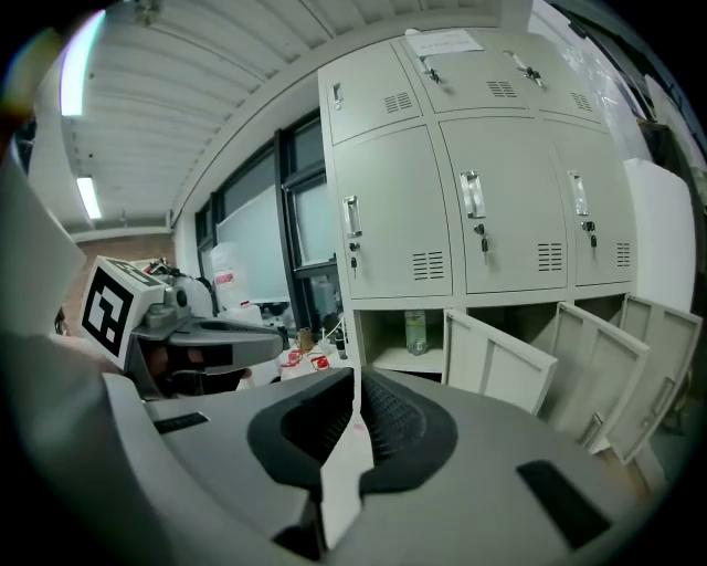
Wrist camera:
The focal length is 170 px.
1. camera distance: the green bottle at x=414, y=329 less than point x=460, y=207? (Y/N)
N
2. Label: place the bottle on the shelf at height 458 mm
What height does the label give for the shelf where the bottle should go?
458 mm.
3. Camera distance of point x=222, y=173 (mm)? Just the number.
1749
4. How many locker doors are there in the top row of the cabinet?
Three doors.
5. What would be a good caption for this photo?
A gripper's fisheye view of a bank of pale metal lockers, some of them open.
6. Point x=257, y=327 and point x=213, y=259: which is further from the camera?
point x=213, y=259
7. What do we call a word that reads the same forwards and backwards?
A word that reads the same in both directions is called a palindrome.
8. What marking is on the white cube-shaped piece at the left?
It has a black and white square pattern that looks like a fiducial marker.
